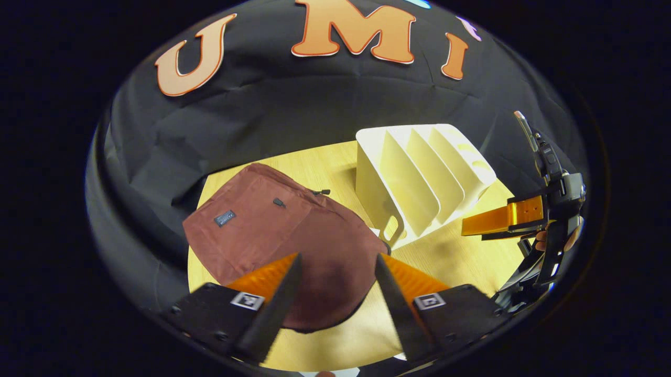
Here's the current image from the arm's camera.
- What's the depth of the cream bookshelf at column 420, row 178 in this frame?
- ~31.4 cm
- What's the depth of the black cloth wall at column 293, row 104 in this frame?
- ~43.1 cm
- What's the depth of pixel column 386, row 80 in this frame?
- ~40.9 cm
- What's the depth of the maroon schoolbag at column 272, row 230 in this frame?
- ~33.5 cm
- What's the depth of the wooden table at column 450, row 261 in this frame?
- ~32.4 cm
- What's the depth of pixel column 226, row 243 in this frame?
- ~29.1 cm
